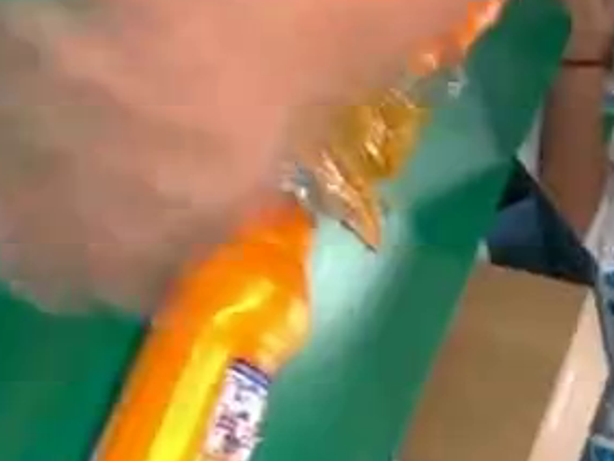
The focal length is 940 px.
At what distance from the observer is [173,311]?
0.479 meters

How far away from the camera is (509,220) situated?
36.95 inches

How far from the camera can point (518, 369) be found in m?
0.865

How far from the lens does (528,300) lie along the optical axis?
2.920ft

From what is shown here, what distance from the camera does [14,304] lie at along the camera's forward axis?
413 millimetres

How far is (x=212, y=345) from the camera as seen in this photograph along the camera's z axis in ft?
1.536

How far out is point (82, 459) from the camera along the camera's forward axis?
18.70 inches

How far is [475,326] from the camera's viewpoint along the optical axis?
0.896 m

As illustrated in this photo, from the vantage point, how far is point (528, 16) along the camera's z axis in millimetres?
885
